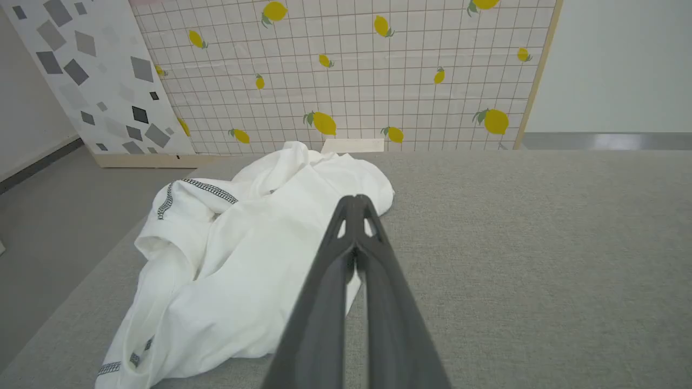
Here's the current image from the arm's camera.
Q1. Along the viewing direction, how far away is the surface at (492, 131)? Report lengths in inches. Digits only.
A1. 35.7

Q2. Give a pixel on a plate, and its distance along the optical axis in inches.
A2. Not in view

